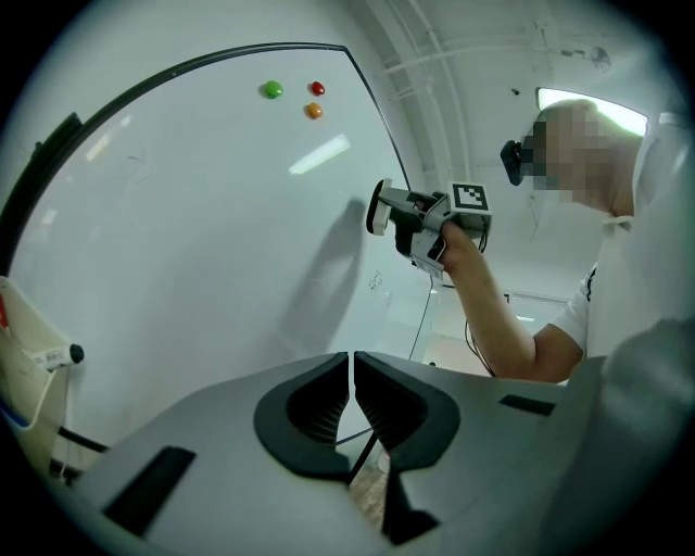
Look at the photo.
Input: What's the distance from my viewpoint to point [235, 204]? Round it. Answer in a sentence.
Output: In camera coordinates, point [235, 204] has a depth of 0.16 m.
Input: From the camera, how far is point [228, 147]? Round it. Answer in a sentence.
Output: From where the picture was taken, point [228, 147] is about 0.14 m away.
Input: What's the z-distance of point [369, 256] from the camera? Round it. Answer in a sentence.
Output: Point [369, 256] is at a depth of 0.39 m.
Input: Distance of point [263, 308] from the lens? Round it. Answer in a sentence.
Output: Along the camera's viewing axis, point [263, 308] is 0.20 m out.
Input: How much more distant than point [243, 191] is point [445, 320]? Round it. Answer in a sentence.
Output: Along the viewing axis, point [445, 320] lies beyond point [243, 191] by 2.64 m.
Input: Judging from the image, how far is point [228, 147] from point [263, 308]? Round it. Answer in a sentence.
Output: Taking depth into account, point [228, 147] and point [263, 308] are 0.21 m apart.
